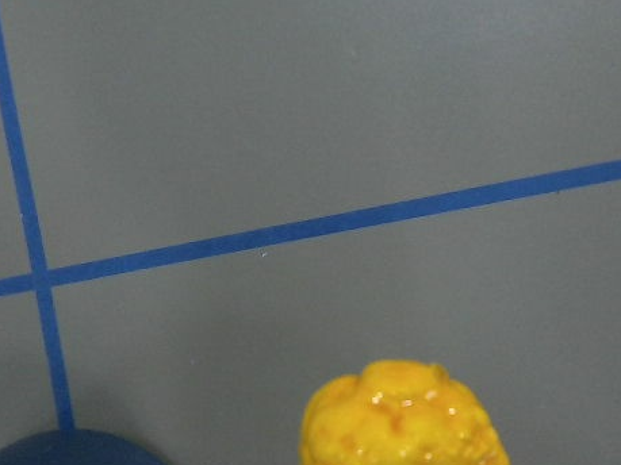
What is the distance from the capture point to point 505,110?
322mm

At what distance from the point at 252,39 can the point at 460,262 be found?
16.7cm

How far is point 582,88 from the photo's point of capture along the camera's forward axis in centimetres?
31.5

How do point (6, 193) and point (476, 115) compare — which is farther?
point (6, 193)

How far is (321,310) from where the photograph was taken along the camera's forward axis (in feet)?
1.116

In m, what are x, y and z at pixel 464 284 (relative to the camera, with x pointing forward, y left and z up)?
(0.326, -0.081, -0.028)

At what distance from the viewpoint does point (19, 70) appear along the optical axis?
37.2 centimetres

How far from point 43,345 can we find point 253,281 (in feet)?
0.430

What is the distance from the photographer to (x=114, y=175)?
362 millimetres

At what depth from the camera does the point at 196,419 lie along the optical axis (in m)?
0.354

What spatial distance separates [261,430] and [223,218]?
120 millimetres

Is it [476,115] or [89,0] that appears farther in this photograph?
[89,0]

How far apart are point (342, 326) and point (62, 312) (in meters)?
0.163

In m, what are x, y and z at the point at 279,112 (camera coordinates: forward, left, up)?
(0.344, 0.017, 0.066)

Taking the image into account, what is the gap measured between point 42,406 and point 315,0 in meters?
0.279

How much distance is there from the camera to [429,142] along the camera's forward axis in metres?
0.329

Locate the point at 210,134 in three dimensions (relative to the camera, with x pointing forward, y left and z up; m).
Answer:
(0.351, 0.056, 0.055)

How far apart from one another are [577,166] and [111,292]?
0.264 meters

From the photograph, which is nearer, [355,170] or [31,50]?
[355,170]

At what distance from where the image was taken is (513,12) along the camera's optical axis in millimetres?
321

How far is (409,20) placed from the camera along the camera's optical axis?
1.086 ft

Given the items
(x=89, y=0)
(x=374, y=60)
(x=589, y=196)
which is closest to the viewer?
(x=589, y=196)

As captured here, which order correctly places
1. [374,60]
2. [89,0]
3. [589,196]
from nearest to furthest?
1. [589,196]
2. [374,60]
3. [89,0]
